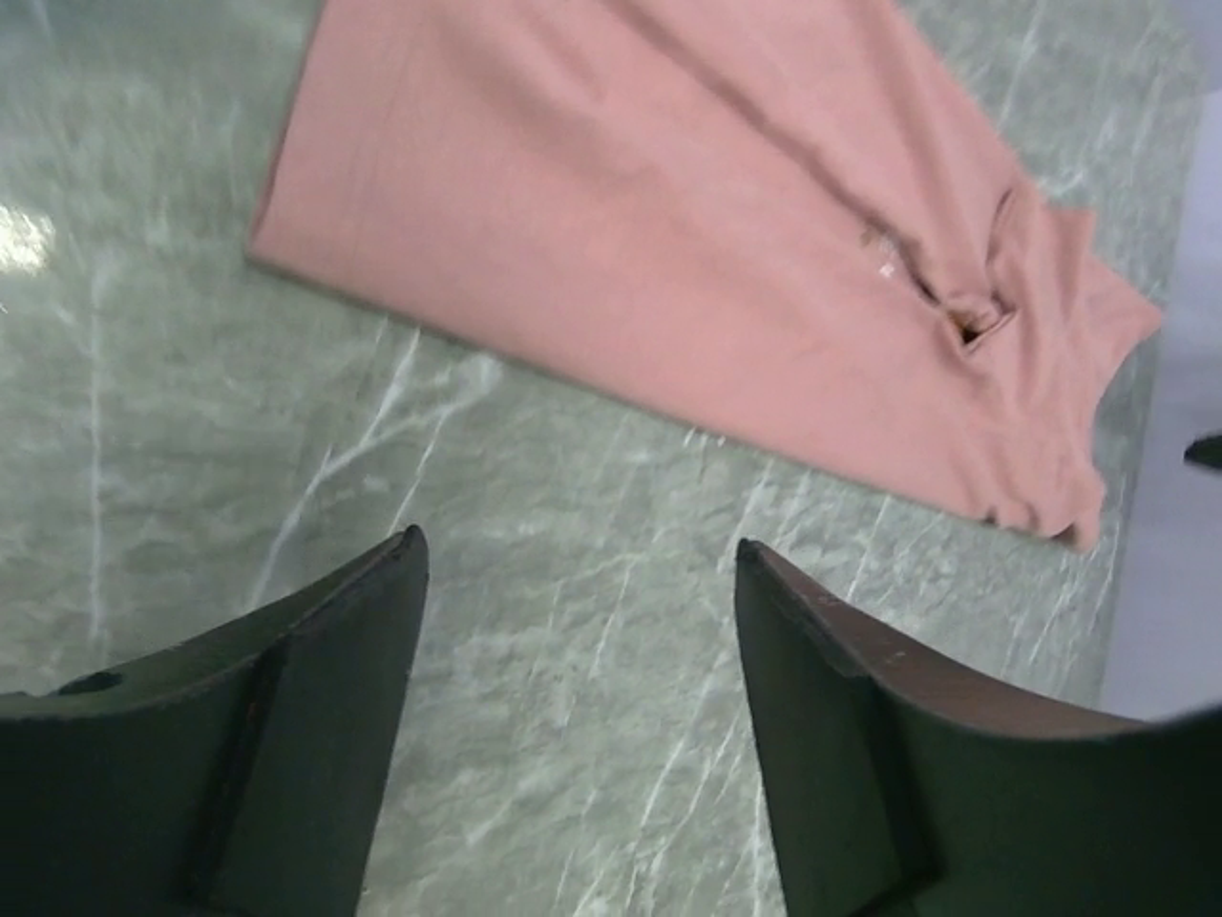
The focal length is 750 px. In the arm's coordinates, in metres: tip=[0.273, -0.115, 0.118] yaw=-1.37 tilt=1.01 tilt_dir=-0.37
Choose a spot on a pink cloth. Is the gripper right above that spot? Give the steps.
Pink cloth: at (732, 214)
Spot straight below the gripper: (363, 494)
Offset right in the picture ≈ 0.152 m
Offset up in the picture ≈ 0.107 m
Picture right, in the arm's axes = (cos(yaw), sin(yaw)) = (cos(-1.37), sin(-1.37)) = (0.199, -0.980)
Picture up, in the arm's axes = (-sin(yaw), cos(yaw)) = (0.980, 0.199)
Move = offset right · picture right + offset up · picture up = 0.152 · (0.199, -0.980) + 0.107 · (0.980, 0.199) = (0.135, -0.128) m
New position = tip + move = (0.273, -0.115) + (0.135, -0.128) = (0.408, -0.243) m
Length of the move = √(0.135² + (-0.128)²) = 0.186 m
Lined up (within 0.02 m)? 0.186 ≥ 0.02, so no
